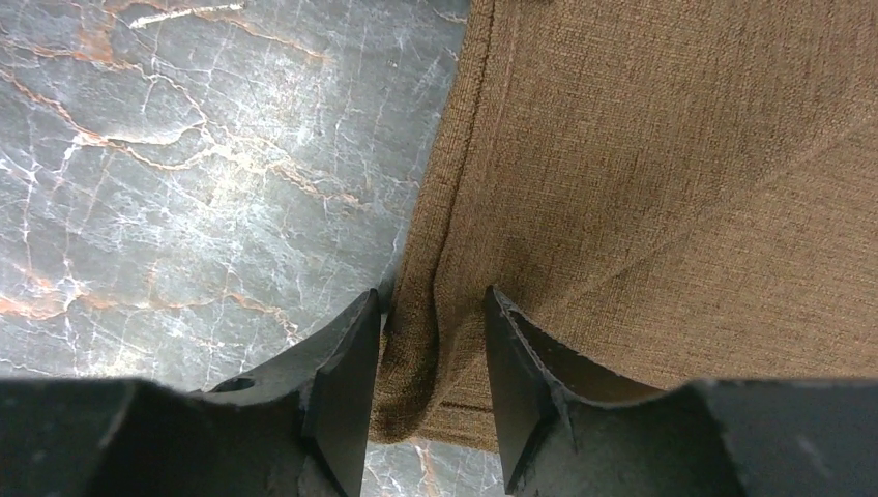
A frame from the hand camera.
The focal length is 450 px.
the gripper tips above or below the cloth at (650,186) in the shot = below
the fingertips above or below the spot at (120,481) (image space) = above
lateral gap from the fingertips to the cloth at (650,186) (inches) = 2.8 to the right
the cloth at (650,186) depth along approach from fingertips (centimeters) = 2.6
